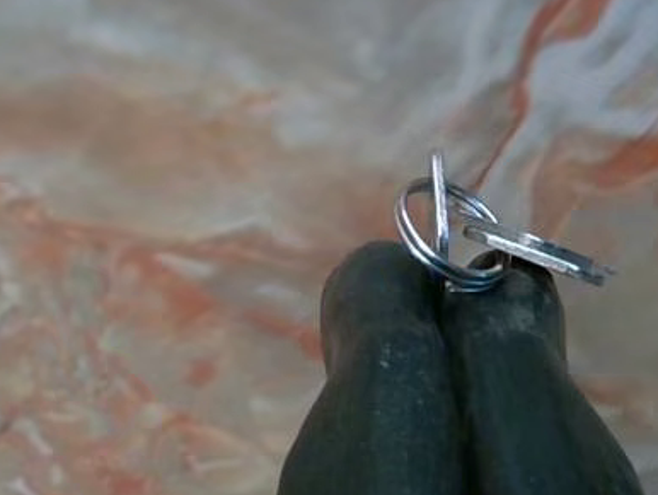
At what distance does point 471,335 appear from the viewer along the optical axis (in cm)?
7.6

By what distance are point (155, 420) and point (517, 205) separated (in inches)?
10.50

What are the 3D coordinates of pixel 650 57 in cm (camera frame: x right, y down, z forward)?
(15.0, -8.9, 31.4)

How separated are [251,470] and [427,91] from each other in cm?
30.8

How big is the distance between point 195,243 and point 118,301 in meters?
0.06

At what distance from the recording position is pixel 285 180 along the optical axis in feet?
1.14

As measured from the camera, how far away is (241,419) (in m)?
0.46

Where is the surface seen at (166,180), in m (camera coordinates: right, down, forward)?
(-0.078, -0.032, 0.343)

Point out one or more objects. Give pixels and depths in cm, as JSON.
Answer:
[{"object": "flat silver key", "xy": [491, 243], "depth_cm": 8.5}]

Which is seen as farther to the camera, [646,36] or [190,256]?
[190,256]

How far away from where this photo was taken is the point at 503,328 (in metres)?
0.07

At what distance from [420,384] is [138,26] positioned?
0.872 feet

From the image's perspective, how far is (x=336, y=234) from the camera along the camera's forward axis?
369 mm

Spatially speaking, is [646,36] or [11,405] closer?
[646,36]

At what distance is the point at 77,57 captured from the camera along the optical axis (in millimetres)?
302

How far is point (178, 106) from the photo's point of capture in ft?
1.05

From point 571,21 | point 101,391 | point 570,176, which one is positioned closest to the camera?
point 571,21

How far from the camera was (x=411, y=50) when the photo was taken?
0.31m
